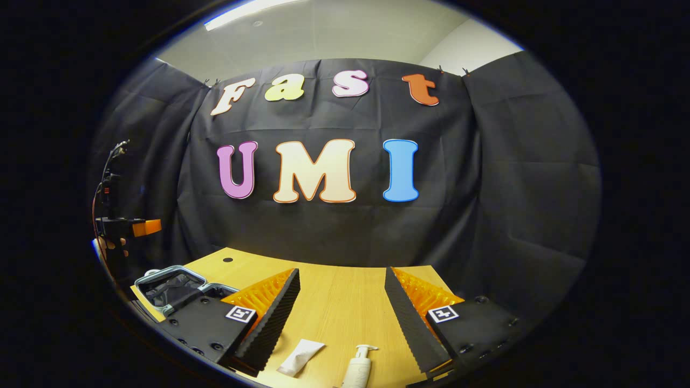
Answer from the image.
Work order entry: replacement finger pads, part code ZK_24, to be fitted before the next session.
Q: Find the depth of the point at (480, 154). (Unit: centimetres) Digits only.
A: 70.8
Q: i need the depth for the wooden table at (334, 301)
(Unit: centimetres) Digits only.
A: 47.1
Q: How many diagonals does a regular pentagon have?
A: A regular pentagon has five diagonals.
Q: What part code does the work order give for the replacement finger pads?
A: The part code is ZK_24.
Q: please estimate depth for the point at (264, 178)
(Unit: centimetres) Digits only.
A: 75.3
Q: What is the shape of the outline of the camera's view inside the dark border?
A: The view has a rounded, roughly oval outline.
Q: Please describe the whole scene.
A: A gripper with two black and orange fingers reaches over a wooden table that holds a few items, including a white tube and a bottle. Behind the table hangs a black cloth with large colourful letters on it.
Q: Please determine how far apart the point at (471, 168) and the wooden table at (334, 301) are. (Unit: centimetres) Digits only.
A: 93.0
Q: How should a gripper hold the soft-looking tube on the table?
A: Gently, without squeezing it.
